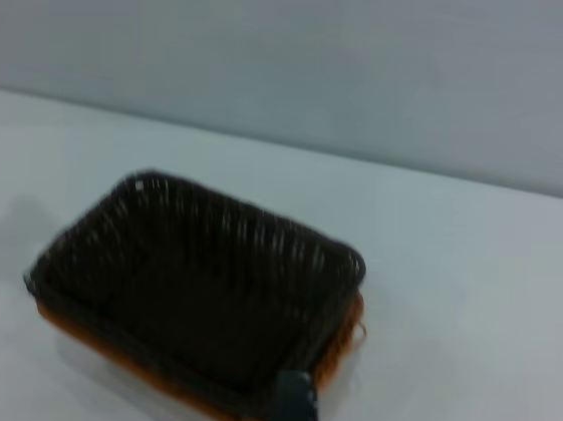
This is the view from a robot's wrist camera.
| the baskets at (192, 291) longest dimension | 11 in. |
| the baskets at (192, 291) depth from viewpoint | 28 in. |
